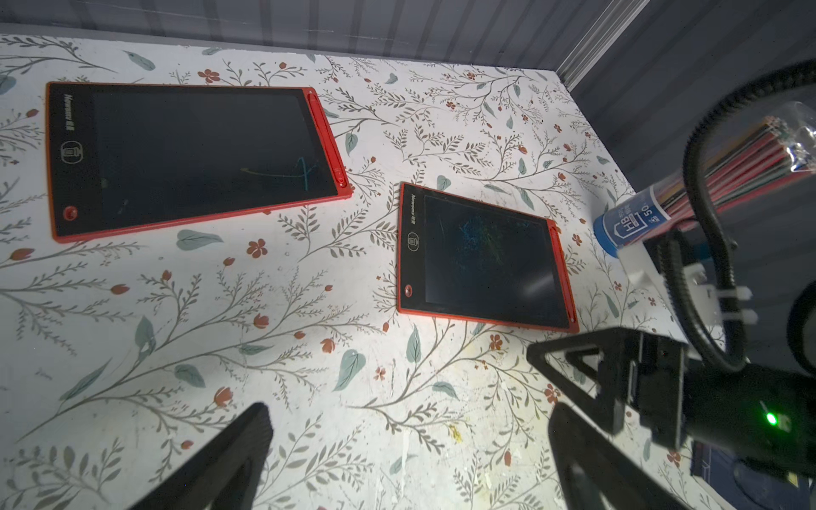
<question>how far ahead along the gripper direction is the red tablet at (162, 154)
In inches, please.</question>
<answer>Around 7.8 in to go.</answer>
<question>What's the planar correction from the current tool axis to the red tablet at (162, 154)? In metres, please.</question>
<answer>Move 0.214 m to the left and 0.047 m up.</answer>
